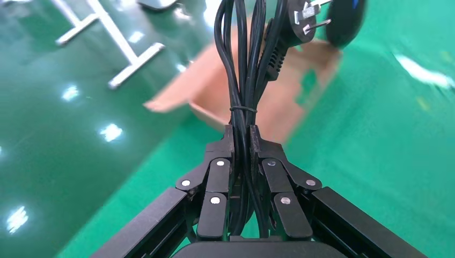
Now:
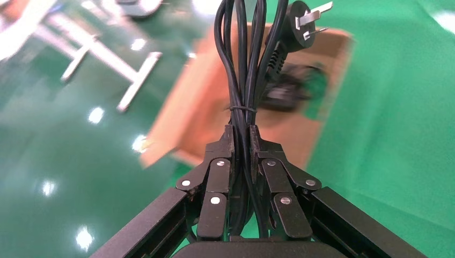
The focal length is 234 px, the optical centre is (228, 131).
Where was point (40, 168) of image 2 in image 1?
[43, 101]
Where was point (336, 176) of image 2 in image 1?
[309, 146]
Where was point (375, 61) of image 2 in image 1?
[353, 75]
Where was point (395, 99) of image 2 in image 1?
[361, 103]
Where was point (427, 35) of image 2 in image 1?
[389, 66]
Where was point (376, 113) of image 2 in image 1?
[346, 109]
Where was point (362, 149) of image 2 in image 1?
[332, 131]
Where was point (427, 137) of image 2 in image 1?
[377, 131]
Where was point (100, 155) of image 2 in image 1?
[109, 101]
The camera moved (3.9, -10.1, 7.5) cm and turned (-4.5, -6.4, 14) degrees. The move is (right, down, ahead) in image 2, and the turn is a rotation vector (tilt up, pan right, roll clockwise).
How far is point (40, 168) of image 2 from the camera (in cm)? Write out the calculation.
Same point in image 1: (43, 101)
Lens distortion: small
Corrected for the turn = (43, 101) rotated by (4.5, 6.4, -14) degrees = (77, 125)
Parallax in y = 125 - 168 = -43 px
Pixels from centre = 125 - 131 = -6 px
Depth = (focal length · move down - pixels from centre · move ahead) / parallax = (234 · (-10.1) - (-6) · 7.5) / (-43) = (-2363.4 - (-45)) / (-43) = -2318.4 / (-43) = 53.9 cm
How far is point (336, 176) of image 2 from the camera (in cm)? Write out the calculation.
Same point in image 1: (309, 146)
Lens distortion: small
Corrected for the turn = (309, 146) rotated by (4.5, 6.4, -14) degrees = (338, 104)
Parallax in y = 104 - 176 = -72 px
Pixels from centre = 104 - 131 = -27 px
Depth = (focal length · move down - pixels from centre · move ahead) / parallax = (234 · (-10.1) - (-27) · 7.5) / (-72) = (-2363.4 - (-202.5)) / (-72) = -2160.9 / (-72) = 30.0 cm
